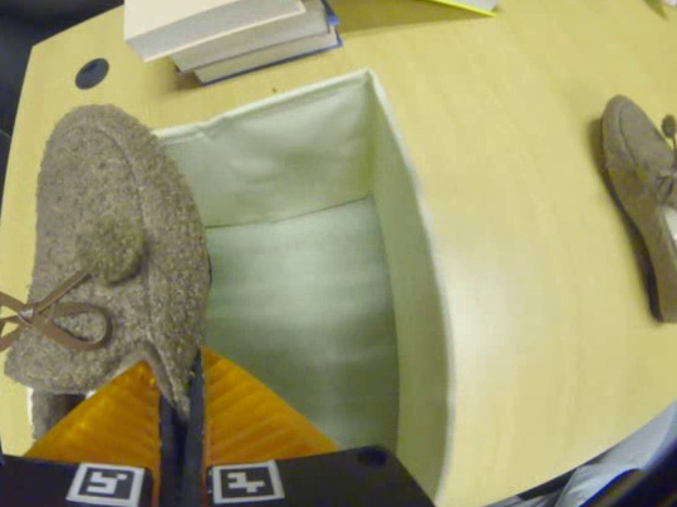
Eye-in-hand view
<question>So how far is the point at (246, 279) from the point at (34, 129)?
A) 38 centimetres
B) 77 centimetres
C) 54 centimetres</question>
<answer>A)</answer>
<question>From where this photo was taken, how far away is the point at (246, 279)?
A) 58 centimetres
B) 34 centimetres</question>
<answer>B)</answer>
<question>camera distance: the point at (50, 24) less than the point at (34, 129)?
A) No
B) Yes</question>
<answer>A)</answer>
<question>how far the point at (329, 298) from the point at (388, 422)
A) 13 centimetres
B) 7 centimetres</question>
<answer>A)</answer>
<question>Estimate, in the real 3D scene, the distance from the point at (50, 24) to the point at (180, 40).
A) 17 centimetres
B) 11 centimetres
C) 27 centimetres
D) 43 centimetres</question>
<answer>D)</answer>
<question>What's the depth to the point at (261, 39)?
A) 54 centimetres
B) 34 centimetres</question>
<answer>B)</answer>
